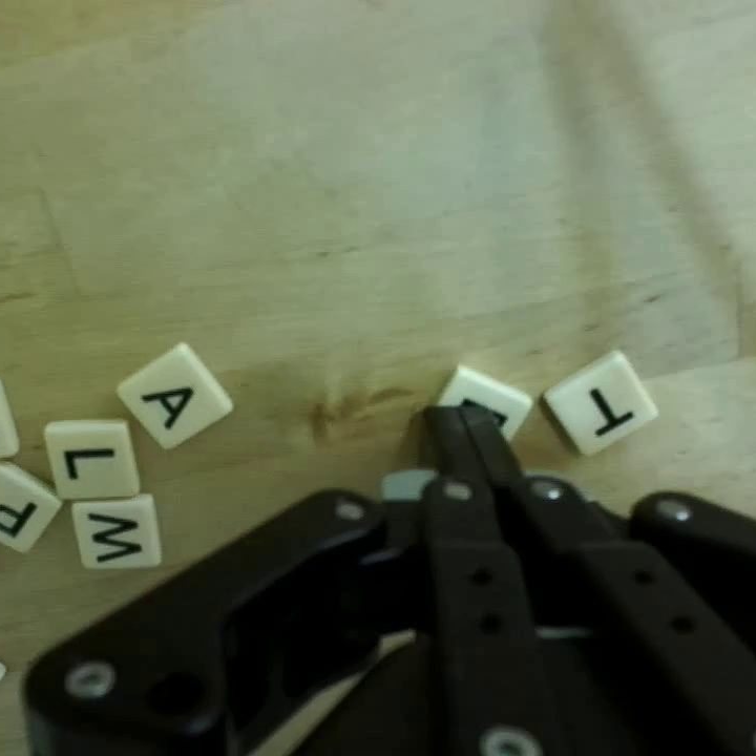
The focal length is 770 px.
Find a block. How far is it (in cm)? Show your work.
Location: (174, 396)
Edges: (139, 422), (211, 373)
Apparent size = √((211 - 139)² + (422 - 373)²) = 87 px
True size ≈ 2.0 cm
Distance from the camera = focal length · true size / apparent size = 770 · 2.0 / 87 = 17.7 cm
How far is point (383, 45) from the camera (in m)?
0.14
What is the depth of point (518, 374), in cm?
16.9
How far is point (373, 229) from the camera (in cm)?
15.6
